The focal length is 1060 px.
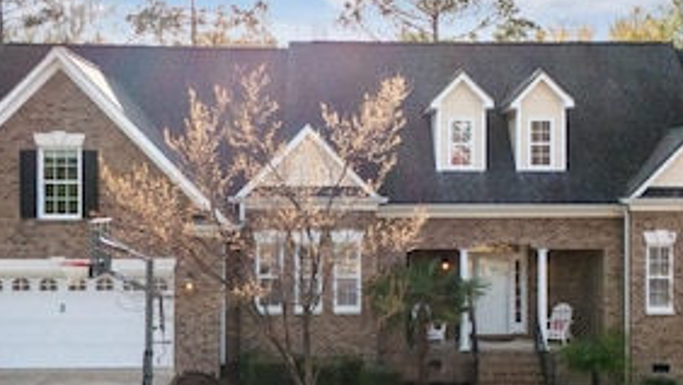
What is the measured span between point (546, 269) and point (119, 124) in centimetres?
1125

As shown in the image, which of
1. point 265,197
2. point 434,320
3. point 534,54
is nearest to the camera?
point 265,197

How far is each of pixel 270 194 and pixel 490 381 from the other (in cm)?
878

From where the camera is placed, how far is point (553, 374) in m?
26.0

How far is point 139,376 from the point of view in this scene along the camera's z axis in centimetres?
2423

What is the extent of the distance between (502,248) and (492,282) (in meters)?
0.97

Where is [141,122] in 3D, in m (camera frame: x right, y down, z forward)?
(-4.99, -1.75, 26.84)

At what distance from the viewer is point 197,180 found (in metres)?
21.5

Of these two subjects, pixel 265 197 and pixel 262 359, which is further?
pixel 262 359

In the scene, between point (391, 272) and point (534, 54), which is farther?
point (534, 54)

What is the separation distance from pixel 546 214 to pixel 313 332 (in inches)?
255

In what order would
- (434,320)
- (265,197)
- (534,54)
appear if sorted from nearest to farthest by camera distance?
(265,197) < (434,320) < (534,54)

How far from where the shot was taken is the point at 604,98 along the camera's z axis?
28.9 metres

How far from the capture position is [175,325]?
80.9ft

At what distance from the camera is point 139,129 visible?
2475cm

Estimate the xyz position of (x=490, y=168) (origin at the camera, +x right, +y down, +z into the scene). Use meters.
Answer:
(3.84, -0.62, 27.29)

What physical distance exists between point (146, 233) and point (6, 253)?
3.93 metres

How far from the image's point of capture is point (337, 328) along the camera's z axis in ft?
84.3

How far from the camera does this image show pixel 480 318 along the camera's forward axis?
2821 cm

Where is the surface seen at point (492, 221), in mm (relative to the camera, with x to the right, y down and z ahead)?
(3770, 726, 26337)

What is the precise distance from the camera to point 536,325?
27.1 metres

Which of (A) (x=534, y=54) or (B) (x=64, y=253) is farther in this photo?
(A) (x=534, y=54)

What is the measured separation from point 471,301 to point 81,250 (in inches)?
356
